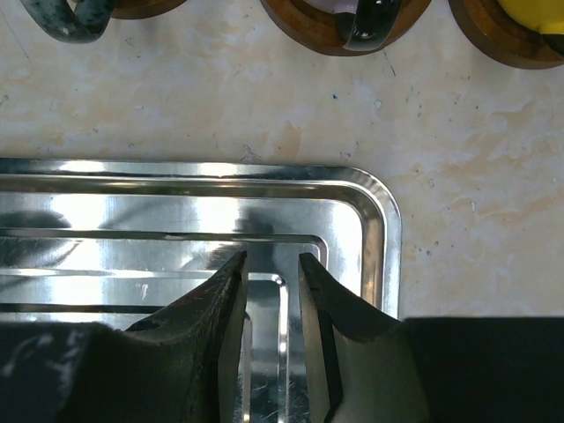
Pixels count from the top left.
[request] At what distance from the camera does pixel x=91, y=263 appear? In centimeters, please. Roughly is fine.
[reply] Depth: 20 cm.
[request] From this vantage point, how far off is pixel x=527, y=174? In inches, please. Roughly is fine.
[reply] Roughly 8 in from the viewpoint.
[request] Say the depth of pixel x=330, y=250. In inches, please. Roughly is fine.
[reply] Somewhere near 8 in.
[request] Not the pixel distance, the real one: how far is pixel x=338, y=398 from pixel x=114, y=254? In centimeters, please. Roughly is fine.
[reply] My estimate is 17 cm.
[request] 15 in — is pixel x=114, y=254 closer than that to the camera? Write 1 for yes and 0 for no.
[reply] 1
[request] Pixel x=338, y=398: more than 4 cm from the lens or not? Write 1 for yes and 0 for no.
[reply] 1
